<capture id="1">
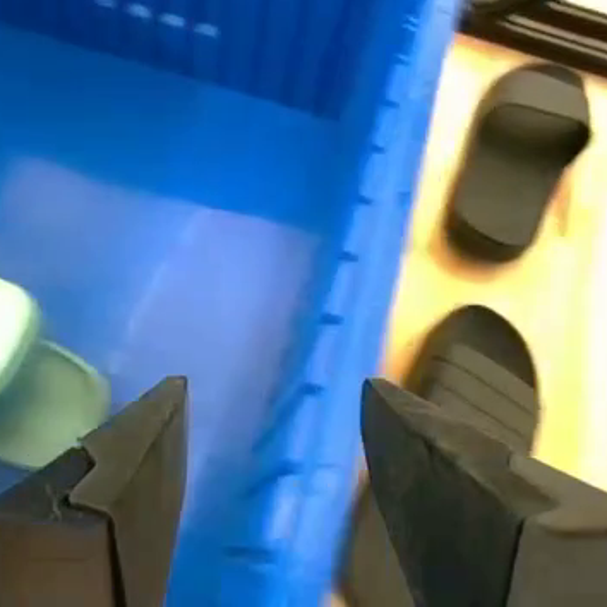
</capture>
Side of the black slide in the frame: right.
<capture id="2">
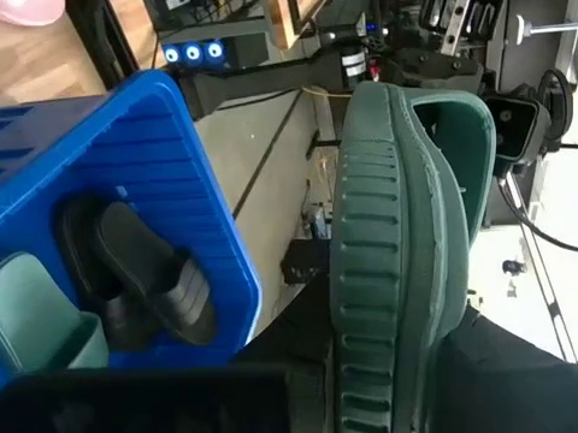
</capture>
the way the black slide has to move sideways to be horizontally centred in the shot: right.
